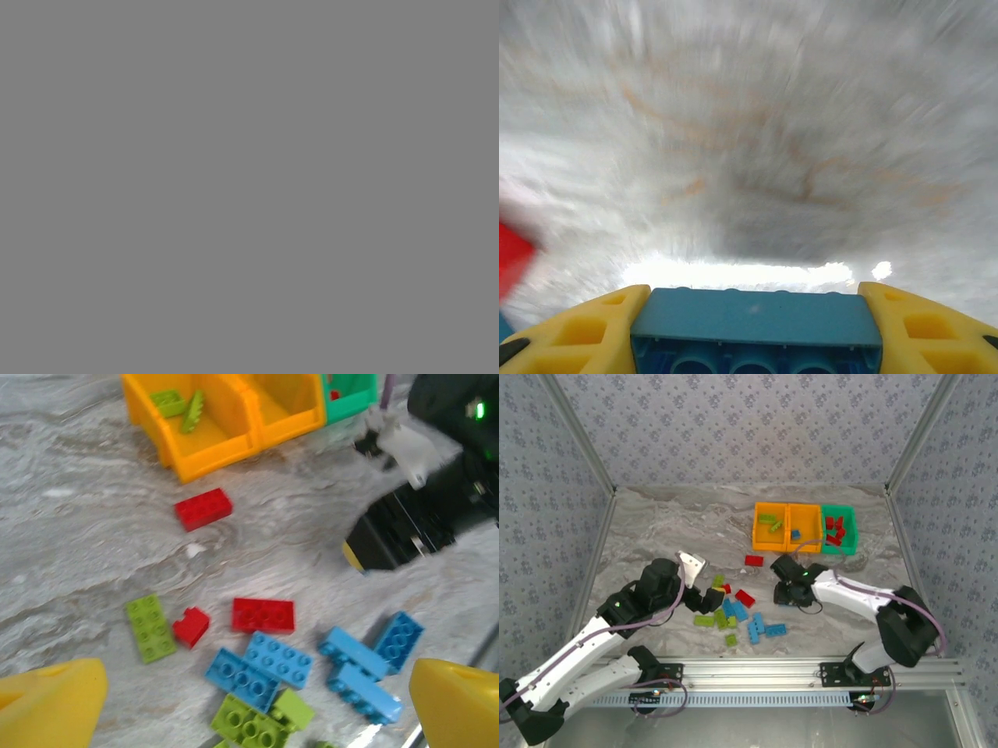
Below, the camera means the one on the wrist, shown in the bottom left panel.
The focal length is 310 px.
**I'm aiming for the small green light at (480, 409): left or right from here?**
right

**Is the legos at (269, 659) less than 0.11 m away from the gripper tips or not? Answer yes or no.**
no

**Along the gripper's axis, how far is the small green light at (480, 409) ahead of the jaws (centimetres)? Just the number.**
10.8

